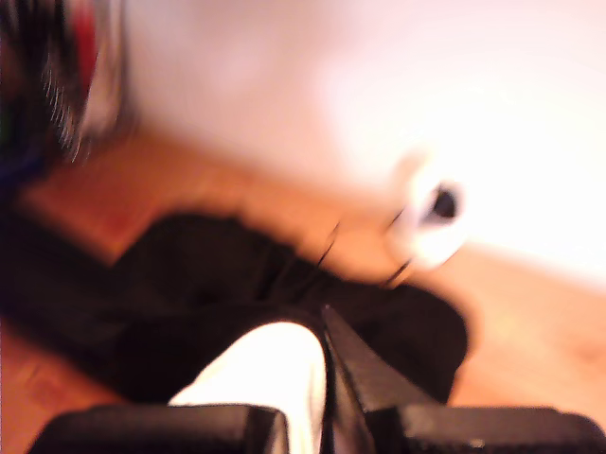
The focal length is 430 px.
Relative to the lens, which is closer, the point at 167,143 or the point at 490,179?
the point at 490,179

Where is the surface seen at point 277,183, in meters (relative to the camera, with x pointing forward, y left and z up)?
(0.670, 0.048, 0.067)

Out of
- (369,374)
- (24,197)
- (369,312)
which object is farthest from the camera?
(24,197)

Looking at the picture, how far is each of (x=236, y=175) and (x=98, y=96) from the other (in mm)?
276

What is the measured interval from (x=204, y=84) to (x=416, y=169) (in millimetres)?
377

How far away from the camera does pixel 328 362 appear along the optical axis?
0.11 meters

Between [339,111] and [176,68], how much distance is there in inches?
11.79

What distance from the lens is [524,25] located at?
408 mm

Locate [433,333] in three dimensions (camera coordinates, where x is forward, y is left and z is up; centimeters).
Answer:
(41.8, -12.1, -10.3)

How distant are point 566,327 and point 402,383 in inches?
18.77

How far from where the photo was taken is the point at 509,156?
0.49m

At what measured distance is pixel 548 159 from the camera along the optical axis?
18.44 inches

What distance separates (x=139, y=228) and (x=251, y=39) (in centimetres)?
30.1

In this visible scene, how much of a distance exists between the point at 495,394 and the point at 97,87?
727 millimetres

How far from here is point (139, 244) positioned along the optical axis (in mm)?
548

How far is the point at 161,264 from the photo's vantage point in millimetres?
513

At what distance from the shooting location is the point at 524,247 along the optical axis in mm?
545

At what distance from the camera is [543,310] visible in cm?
49.1

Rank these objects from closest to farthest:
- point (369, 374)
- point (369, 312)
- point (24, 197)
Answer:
point (369, 374) → point (369, 312) → point (24, 197)

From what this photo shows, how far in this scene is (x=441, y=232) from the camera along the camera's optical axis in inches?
20.26

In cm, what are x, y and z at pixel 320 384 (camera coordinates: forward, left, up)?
(11.1, -0.3, -4.1)

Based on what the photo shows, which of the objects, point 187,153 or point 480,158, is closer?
point 480,158
